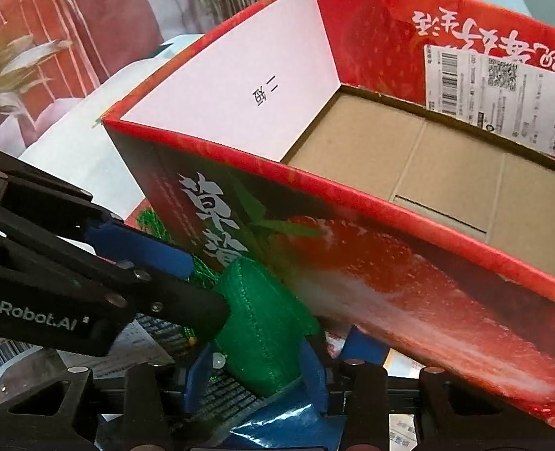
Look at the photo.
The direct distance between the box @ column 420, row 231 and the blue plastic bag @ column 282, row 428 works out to nine centimetres.
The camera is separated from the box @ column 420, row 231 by ten centimetres.
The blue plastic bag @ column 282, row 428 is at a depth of twelve centimetres.
